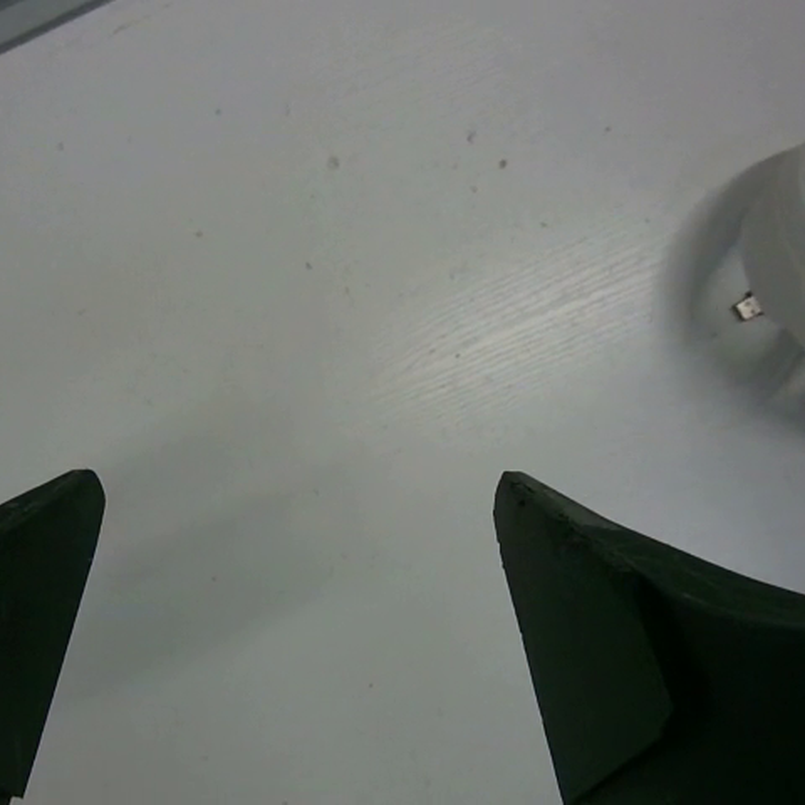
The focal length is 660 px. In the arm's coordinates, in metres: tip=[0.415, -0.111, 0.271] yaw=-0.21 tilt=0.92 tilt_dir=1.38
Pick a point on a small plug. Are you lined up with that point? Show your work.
Small plug: at (747, 307)
Where the gripper would land, going straight down: (328, 452)
Error right in the image ≈ 0.264 m
Error up in the image ≈ 0.088 m
Image right, in the arm's axes = (cos(yaw), sin(yaw)) = (cos(-0.21), sin(-0.21)) = (0.978, -0.208)
Image up, in the arm's axes = (-sin(yaw), cos(yaw)) = (0.208, 0.978)
Move = error right × image right + error up × image up = 0.264 × (0.978, -0.208) + 0.088 × (0.208, 0.978) = (0.276, 0.031) m
Goal = tip + move = (0.415, -0.111) + (0.276, 0.031) = (0.691, -0.080) m
Distance to move = √(0.276² + 0.031²) = 0.278 m
Lined up (within 0.02 m)? 0.278 ≥ 0.02, so no
